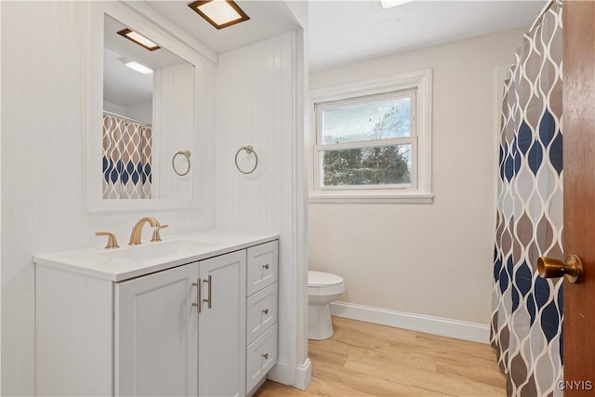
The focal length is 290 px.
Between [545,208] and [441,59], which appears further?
[441,59]

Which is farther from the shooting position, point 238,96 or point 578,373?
point 238,96

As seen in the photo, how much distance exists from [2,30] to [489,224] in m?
2.85

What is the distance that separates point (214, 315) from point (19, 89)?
1120 millimetres

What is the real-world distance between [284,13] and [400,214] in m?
1.73

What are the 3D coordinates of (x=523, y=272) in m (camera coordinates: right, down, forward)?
(1.21, 0.40, 1.53)

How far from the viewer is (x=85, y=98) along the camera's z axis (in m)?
1.24

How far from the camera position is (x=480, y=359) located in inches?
77.7

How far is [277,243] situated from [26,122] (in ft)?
4.04

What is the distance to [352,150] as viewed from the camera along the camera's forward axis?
2.71m

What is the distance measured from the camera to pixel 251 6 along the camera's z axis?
4.91 feet

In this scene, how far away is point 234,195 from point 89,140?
33.6 inches

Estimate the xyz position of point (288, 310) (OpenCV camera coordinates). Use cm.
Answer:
(-5, 66, 170)

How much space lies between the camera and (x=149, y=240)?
4.96 ft

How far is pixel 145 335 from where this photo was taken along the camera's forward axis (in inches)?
36.7

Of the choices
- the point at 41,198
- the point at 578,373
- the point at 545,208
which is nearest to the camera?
the point at 578,373

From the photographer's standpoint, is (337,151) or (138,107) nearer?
(138,107)

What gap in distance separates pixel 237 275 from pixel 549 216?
1.47m

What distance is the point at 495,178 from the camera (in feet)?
7.00

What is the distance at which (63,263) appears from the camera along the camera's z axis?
0.97 meters

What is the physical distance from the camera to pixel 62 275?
979 millimetres

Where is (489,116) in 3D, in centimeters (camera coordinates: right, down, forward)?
(145, -62, 215)

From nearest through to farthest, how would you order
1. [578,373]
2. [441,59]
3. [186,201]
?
1. [578,373]
2. [186,201]
3. [441,59]
